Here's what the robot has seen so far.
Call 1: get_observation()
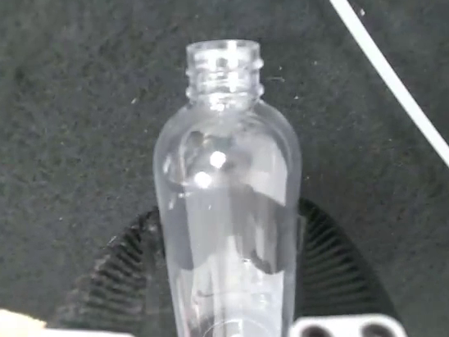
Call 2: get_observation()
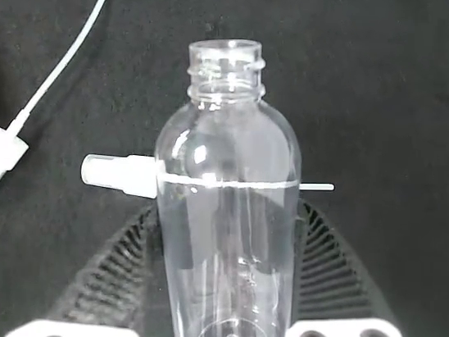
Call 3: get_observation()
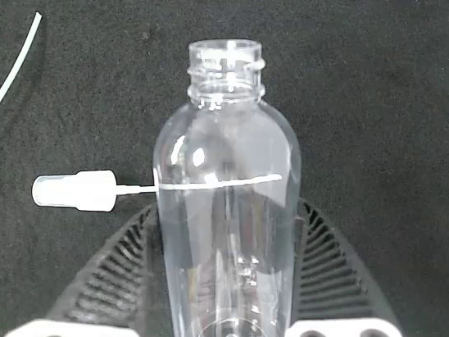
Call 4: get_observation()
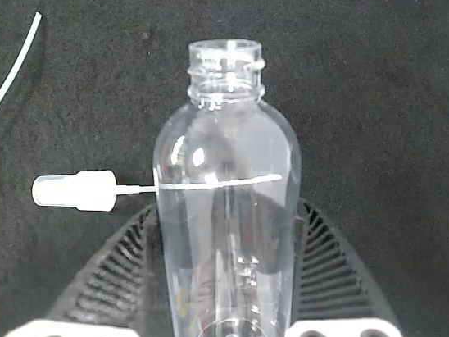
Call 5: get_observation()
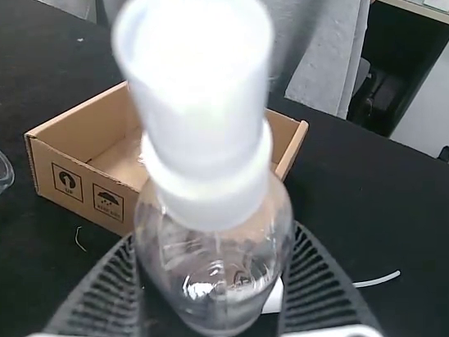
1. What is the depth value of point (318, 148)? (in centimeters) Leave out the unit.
37.1
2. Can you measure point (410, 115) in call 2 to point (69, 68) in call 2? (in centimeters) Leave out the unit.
20.5
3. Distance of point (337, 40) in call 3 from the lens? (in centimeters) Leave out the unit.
22.3
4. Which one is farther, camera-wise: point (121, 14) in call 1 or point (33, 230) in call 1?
point (33, 230) in call 1
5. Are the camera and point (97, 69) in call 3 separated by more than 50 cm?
No
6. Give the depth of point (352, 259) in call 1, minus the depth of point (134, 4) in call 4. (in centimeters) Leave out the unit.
-13.5
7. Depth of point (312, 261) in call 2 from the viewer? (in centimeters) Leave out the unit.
11.8
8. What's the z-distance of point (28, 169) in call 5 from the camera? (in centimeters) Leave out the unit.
28.3
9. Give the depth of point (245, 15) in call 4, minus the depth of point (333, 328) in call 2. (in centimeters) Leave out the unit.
13.8
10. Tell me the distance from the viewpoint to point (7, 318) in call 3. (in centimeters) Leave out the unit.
21.6
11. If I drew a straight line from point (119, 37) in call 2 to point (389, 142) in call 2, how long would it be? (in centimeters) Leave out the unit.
17.4
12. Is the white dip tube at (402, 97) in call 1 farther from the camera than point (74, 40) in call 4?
No
